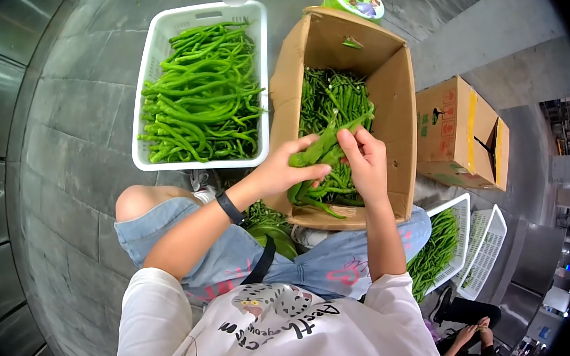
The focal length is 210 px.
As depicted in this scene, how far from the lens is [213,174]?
737mm

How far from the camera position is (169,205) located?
331mm

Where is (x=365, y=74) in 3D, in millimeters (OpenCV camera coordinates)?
(309, -387, 696)

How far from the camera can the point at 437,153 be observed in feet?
1.88

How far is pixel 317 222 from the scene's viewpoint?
44.8 centimetres

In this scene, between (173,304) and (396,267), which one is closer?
(173,304)

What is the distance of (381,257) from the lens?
334 mm

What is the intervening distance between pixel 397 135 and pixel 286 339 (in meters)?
0.57

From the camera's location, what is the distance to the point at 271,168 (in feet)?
0.92

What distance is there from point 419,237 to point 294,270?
341mm

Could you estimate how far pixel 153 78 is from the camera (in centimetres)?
53.0

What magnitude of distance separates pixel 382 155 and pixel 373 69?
0.55m

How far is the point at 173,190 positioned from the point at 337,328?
37.9 cm

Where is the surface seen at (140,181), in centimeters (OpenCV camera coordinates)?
(-58.0, 1.7, 71.5)

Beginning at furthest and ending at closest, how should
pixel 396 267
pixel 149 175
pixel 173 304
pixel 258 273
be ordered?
pixel 149 175
pixel 258 273
pixel 396 267
pixel 173 304

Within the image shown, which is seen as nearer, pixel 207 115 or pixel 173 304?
pixel 173 304

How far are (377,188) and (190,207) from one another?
32.2 cm

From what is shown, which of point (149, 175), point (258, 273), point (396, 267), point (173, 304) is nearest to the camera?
point (173, 304)

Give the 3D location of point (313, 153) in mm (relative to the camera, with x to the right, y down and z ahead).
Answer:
(36, -30, 265)

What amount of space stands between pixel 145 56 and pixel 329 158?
1.982ft

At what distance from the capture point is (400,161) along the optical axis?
1.759ft

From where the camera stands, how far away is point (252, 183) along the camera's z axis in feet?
0.93

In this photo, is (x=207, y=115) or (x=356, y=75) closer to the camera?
(x=207, y=115)
